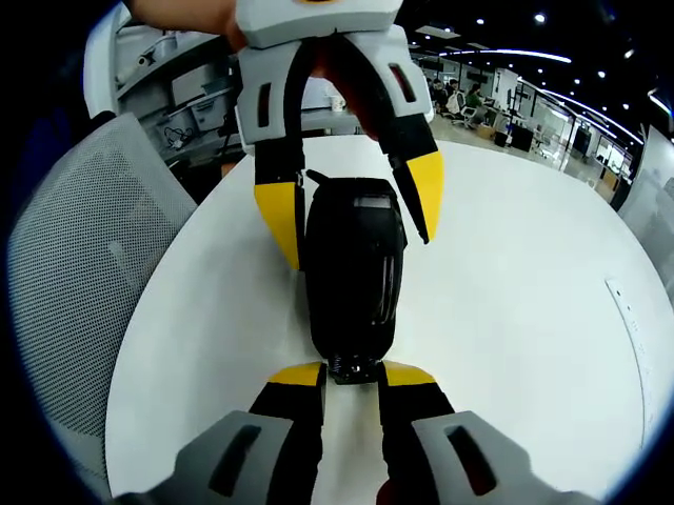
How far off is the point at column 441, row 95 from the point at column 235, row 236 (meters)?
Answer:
They're about 6.103 meters apart.
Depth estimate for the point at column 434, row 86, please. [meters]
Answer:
4.110 meters from the camera.
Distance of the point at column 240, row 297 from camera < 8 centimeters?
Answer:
No.
